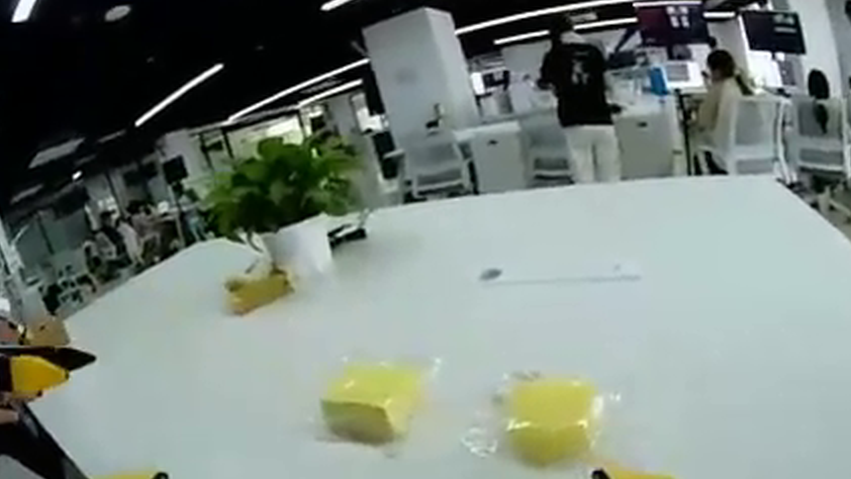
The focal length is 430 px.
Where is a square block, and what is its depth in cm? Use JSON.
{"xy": [374, 399], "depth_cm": 40.9}
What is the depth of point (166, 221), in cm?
536.6
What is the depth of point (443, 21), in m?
5.25
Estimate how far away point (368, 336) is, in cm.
62.2
